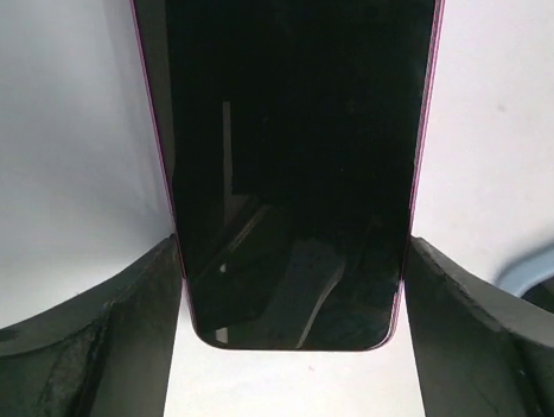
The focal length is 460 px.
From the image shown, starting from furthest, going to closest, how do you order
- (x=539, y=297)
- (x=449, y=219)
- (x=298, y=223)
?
1. (x=539, y=297)
2. (x=449, y=219)
3. (x=298, y=223)

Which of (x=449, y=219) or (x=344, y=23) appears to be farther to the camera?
(x=449, y=219)

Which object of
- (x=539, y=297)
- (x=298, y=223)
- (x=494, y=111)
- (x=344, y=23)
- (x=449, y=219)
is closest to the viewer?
(x=344, y=23)

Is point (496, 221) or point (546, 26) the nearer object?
point (546, 26)

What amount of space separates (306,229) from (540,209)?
12.8 centimetres

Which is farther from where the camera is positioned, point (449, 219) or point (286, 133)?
point (449, 219)

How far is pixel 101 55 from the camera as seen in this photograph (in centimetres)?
11.5

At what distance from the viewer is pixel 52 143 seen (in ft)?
0.406

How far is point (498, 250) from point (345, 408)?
11.3cm

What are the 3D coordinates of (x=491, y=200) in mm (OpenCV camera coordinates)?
(90, -3, 188)

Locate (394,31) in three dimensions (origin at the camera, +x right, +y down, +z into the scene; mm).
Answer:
(28, -42, 107)

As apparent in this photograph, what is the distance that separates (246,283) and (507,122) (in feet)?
0.368

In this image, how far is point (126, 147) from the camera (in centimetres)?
13.0

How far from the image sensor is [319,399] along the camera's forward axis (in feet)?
0.758

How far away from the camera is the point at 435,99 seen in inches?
5.97

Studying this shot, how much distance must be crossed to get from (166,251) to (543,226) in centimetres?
17.4

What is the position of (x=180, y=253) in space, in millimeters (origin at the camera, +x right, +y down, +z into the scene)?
(-29, 14, 143)

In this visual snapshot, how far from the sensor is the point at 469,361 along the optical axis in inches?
3.57

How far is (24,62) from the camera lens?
11.1 cm

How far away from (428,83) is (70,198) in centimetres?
10.3

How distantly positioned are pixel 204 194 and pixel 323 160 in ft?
0.113

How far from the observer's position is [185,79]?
11.4 centimetres

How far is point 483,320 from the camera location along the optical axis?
0.083m
